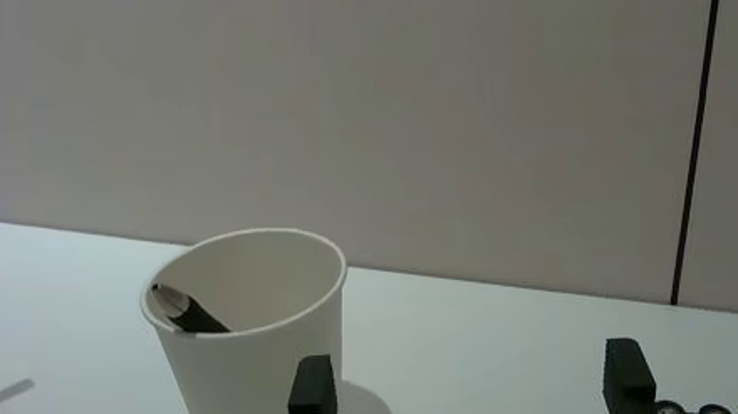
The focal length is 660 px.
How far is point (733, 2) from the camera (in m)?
0.368
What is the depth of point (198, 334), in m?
0.256
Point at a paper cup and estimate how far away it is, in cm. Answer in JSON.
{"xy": [269, 284], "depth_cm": 33.7}
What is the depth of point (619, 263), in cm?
45.5
